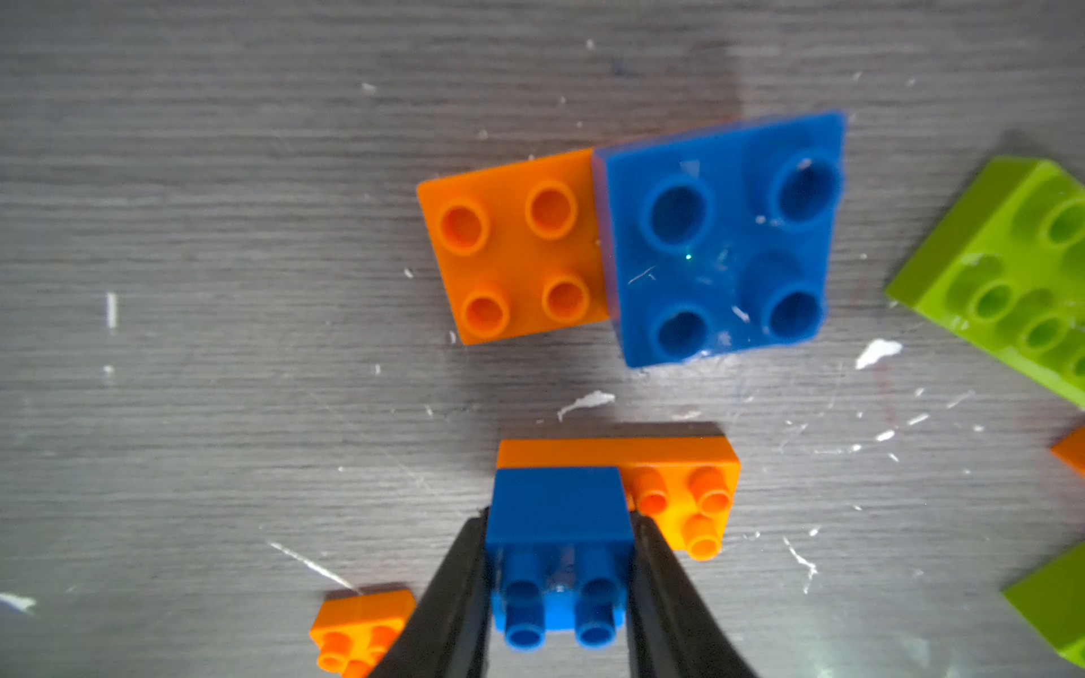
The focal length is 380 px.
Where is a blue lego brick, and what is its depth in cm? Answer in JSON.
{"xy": [559, 528], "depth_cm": 7.5}
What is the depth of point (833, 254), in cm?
8.1
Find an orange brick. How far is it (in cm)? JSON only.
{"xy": [510, 220], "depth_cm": 6.5}
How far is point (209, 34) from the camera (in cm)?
6.3
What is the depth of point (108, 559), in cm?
11.4
